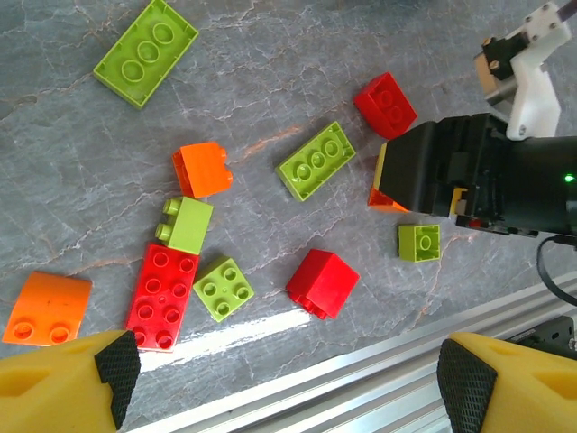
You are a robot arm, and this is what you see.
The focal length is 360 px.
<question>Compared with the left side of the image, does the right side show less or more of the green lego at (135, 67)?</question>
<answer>less</answer>
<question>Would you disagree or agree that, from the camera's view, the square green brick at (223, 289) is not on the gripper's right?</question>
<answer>agree</answer>
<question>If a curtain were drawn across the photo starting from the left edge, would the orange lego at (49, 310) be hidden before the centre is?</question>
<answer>yes</answer>
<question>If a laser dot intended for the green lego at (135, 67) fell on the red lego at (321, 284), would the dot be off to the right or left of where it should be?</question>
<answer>right</answer>
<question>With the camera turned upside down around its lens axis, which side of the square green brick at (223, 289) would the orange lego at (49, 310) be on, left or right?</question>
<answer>right</answer>
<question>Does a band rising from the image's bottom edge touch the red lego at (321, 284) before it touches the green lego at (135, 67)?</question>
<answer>yes</answer>
